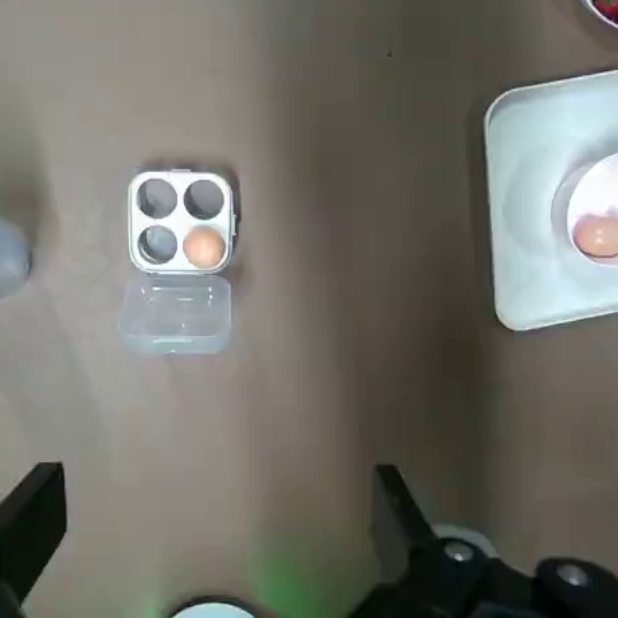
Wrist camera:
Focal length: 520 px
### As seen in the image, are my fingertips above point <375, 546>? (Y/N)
Y.

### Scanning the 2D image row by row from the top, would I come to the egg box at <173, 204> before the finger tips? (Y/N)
Y.

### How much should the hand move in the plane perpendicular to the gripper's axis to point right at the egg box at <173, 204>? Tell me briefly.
Move 3.0 inches to the left and 4.0 inches up.

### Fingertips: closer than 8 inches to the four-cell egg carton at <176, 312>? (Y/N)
N

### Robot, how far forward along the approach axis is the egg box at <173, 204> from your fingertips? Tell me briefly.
The egg box at <173, 204> is 15.5 inches ahead.

